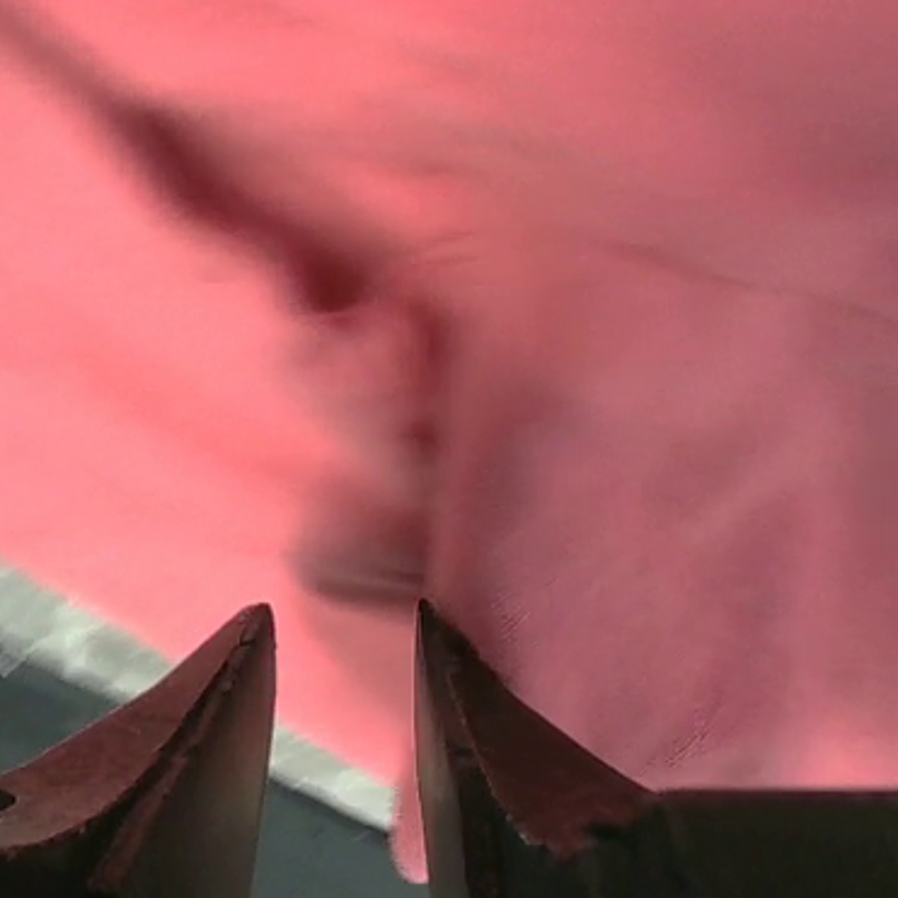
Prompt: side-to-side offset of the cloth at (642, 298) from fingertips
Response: 38 millimetres to the right

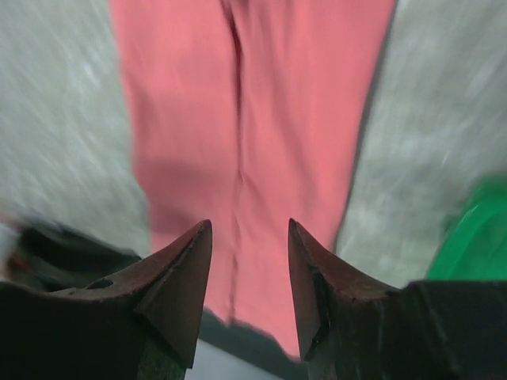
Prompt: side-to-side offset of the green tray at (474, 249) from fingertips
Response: 173 millimetres to the right

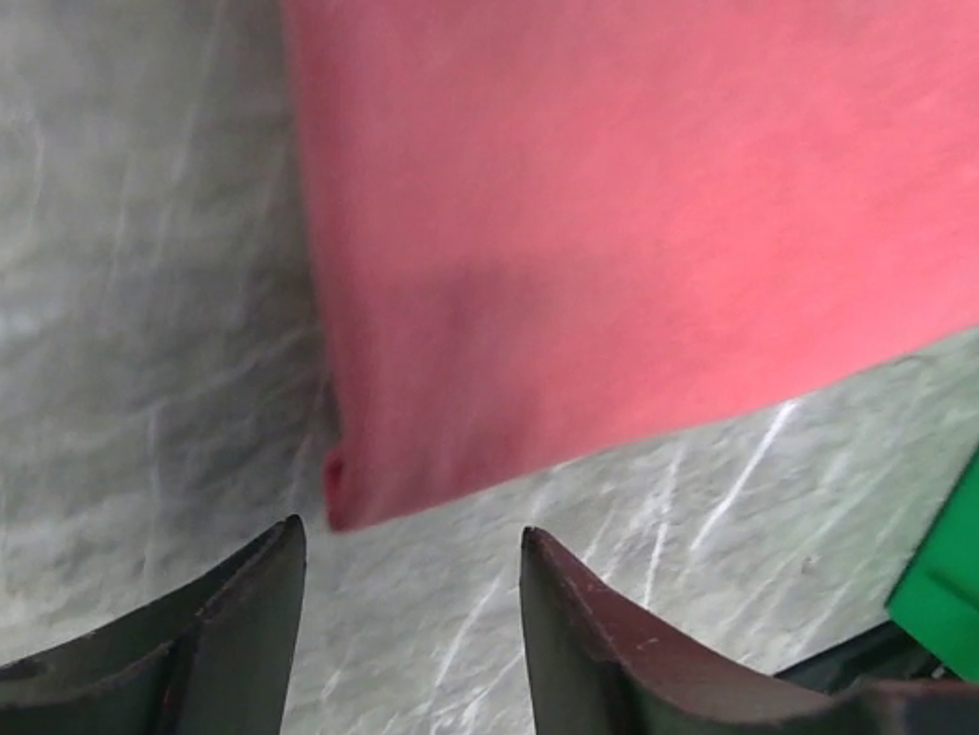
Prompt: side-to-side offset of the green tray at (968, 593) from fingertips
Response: 241 millimetres to the right

